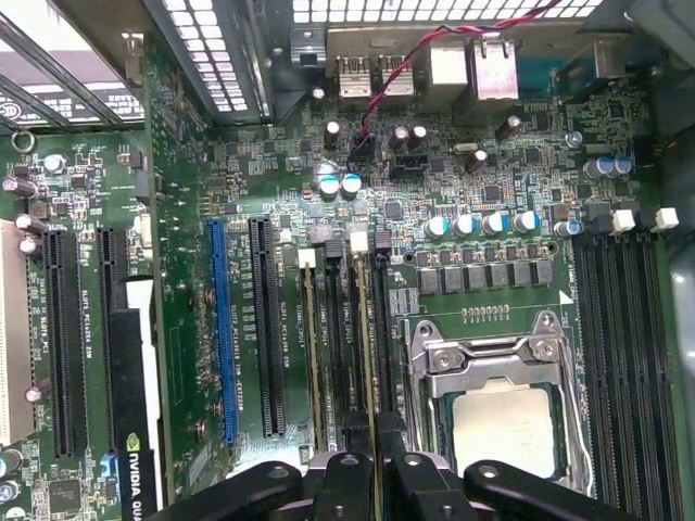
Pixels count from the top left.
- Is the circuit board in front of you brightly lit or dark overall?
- Bright
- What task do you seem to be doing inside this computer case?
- You seem to be handling a memory stick at a slot on the motherboard.
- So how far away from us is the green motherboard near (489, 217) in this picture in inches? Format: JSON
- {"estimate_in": 7.3}
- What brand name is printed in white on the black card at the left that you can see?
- NVIDIA
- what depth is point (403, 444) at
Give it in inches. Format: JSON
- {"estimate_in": 5.3}
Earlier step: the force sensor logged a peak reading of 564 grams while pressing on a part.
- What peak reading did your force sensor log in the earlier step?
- 564 grams
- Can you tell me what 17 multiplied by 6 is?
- 102
